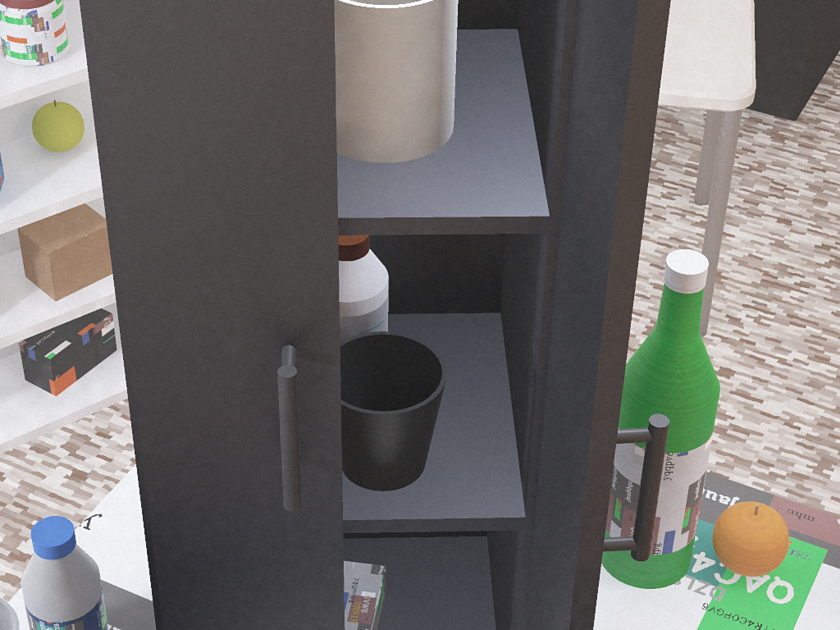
point (x=71, y=603) to the cup at (x=388, y=385) straight line ... 11.2 inches
larger camera distance the mug at (x=394, y=77) or the cup at (x=388, y=385) ... the cup
more distant: point (x=71, y=603) or point (x=622, y=240) ... point (x=71, y=603)
